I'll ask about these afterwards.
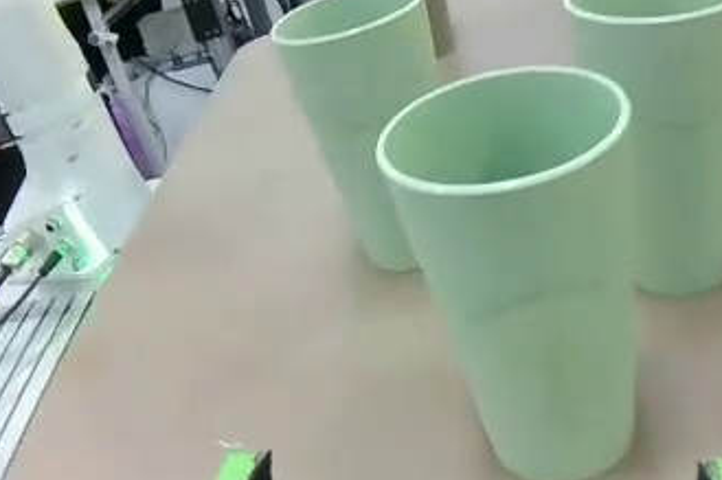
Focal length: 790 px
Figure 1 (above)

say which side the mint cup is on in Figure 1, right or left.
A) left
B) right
B
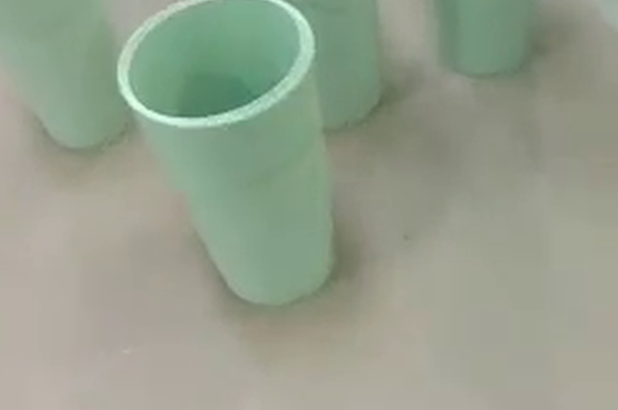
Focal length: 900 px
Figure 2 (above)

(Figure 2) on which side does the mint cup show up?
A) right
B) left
B
